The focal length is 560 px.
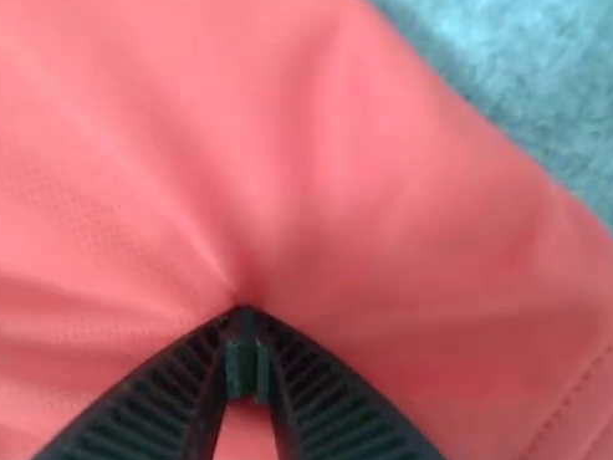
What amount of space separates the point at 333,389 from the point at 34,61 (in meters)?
0.077

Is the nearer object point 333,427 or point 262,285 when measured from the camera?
point 333,427

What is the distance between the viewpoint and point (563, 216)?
4.12 inches

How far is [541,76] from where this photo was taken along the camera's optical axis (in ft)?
0.325

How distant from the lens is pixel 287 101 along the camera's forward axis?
9.9 centimetres

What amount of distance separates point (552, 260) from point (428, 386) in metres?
0.036

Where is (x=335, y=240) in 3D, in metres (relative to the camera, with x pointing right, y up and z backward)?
(0.005, -0.002, -0.108)

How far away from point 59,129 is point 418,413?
0.092 metres

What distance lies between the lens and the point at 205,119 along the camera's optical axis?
0.329ft

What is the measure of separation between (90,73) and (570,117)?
0.279ft

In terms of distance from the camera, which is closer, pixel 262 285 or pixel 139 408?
pixel 139 408

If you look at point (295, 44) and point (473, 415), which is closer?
point (295, 44)

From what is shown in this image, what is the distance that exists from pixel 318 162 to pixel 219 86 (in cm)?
2.2

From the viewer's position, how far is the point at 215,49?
0.096 metres

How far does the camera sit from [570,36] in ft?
0.316

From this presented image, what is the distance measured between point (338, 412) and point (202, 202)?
0.150 ft

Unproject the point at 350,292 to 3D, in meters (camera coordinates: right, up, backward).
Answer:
(0.009, -0.012, -0.111)

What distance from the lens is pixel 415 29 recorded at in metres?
0.095

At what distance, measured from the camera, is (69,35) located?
0.095 metres

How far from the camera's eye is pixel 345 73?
0.314 feet

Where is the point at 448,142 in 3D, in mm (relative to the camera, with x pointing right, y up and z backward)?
(25, 15, -99)
